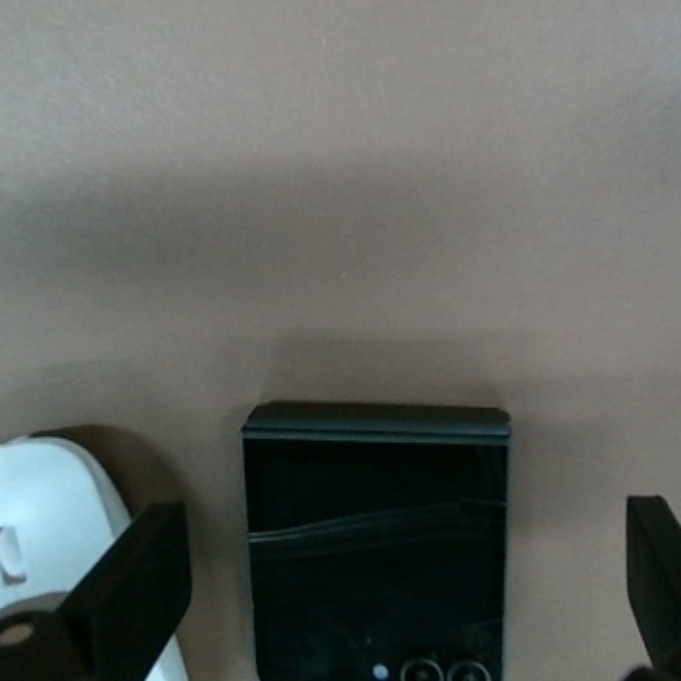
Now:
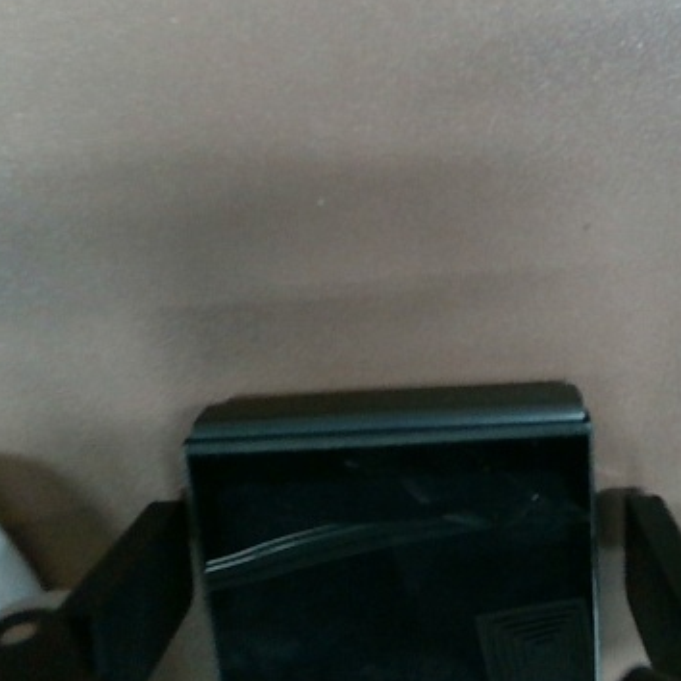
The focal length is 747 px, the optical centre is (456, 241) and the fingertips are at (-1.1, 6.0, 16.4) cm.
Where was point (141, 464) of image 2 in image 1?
[207, 442]
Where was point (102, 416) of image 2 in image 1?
[183, 405]
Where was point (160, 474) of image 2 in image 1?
[220, 450]
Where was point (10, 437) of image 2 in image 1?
[119, 414]
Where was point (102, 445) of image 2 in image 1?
[181, 425]
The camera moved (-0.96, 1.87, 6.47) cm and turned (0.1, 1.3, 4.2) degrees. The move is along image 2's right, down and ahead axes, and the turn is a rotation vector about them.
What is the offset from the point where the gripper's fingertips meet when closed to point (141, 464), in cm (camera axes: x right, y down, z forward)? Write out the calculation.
In image 1: (207, 442)
Lens distortion: small
Without the rotation = (207, 442) rotated by (-0.1, -1.3, -4.2) degrees = (204, 463)
Parallax in x = 204 - 141 = 63 px
Pixels from centre = 204 - 456 = -252 px
Depth = (focal length × move right - pixels from centre × move ahead) / parallax = (747 × (-0.96) - (-252) × 6.47) / 63 = (-717.12 - (-1630.44)) / 63 = 913.32 / 63 = 14.5 cm
Right of the camera = (x - centre x) × depth / focal length = (141 - 456) × 14.5 / 747 = -6.1 cm
Down from the camera = (y - centre y) × depth / focal length = (464 - 241) × 14.5 / 747 = 4.3 cm
From the fingertips = (right, down, depth) - fingertips = (-6.1, 4.3, 14.5) - (-1.1, 6.0, 16.4) = (-5.0, -1.7, -1.9) cm
Would the fingertips close on that exact spot? no
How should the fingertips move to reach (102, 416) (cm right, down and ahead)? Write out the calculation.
In image 1: (183, 405)
Lens distortion: small
Without the rotation = (183, 405) rotated by (-0.1, -1.3, -4.2) degrees = (176, 428)
Parallax in x = 176 - 102 = 74 px
Pixels from centre = 176 - 456 = -280 px
Depth = (focal length × move right - pixels from centre × move ahead) / parallax = (747 × (-0.96) - (-280) × 6.47) / 74 = (-717.12 - (-1811.6)) / 74 = 1094.48 / 74 = 14.8 cm
Right of the camera = (x - centre x) × depth / focal length = (102 - 456) × 14.8 / 747 = -7.0 cm
Down from the camera = (y - centre y) × depth / focal length = (416 - 241) × 14.8 / 747 = 3.5 cm
From the fingertips = (right, down, depth) - fingertips = (-7.0, 3.5, 14.8) - (-1.1, 6.0, 16.4) = (-5.9, -2.5, -1.6) cm
Would the fingertips close on that exact spot? no
